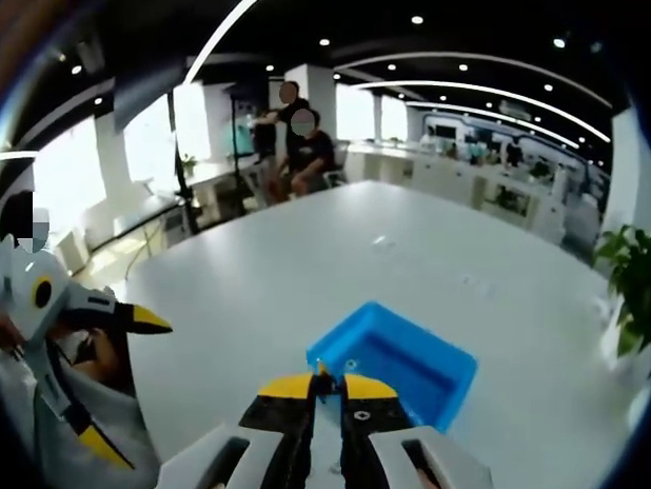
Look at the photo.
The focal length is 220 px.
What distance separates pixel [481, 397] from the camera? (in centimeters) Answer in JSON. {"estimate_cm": 18.4}
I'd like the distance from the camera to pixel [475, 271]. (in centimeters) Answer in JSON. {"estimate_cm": 42.5}
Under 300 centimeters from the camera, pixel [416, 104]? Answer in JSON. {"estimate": false}
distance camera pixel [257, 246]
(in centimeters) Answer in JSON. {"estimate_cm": 55.6}
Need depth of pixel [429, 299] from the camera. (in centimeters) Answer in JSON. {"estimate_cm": 36.0}
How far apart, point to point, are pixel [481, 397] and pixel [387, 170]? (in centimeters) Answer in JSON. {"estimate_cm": 326.0}
